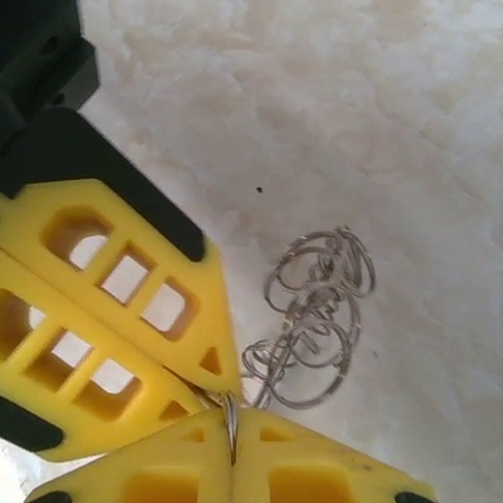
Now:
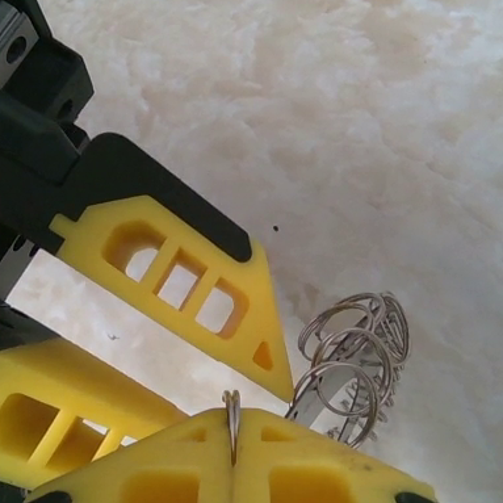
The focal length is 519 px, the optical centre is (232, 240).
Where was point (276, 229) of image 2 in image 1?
[260, 190]
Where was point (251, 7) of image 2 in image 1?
out of view
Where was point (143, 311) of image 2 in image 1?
moved
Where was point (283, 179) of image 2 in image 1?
[269, 138]
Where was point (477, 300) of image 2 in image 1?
[462, 274]
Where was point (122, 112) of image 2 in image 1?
[102, 56]
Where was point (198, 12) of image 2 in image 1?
out of view
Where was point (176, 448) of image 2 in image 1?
on the gripper
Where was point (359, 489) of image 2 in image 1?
on the gripper
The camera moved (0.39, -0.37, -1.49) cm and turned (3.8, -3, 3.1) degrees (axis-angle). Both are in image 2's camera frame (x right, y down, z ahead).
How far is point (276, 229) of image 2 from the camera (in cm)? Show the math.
In image 1: (260, 190)
Lens distortion: small
Without the rotation = (260, 190) rotated by (-3.8, 3, -3.1) degrees = (285, 222)
Parallax in x = 285 - 276 = 9 px, too small to triangulate
Depth ≈ 32.2 cm
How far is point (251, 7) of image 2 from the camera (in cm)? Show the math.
In image 1: out of view, so can't triangulate
Depth ≈ 43.7 cm
